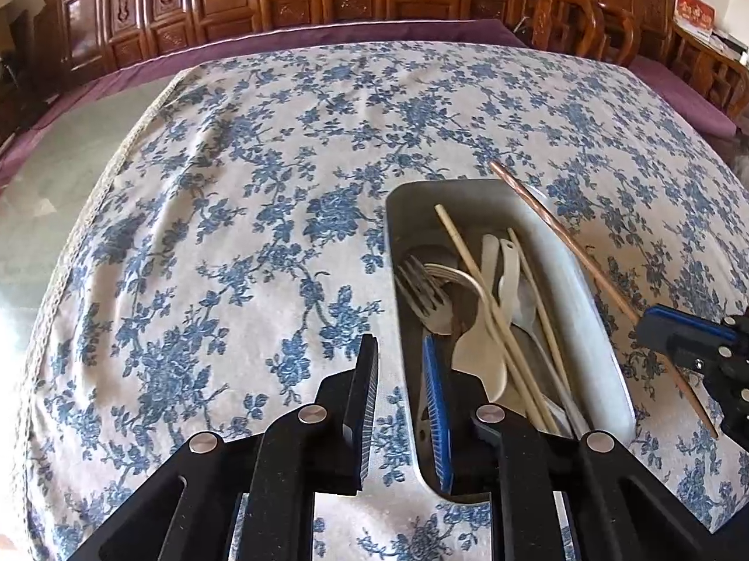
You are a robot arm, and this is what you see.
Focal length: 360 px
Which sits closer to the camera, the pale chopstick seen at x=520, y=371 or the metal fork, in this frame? pale chopstick
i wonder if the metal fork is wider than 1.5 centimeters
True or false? True.
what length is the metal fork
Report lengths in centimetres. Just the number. 5.7
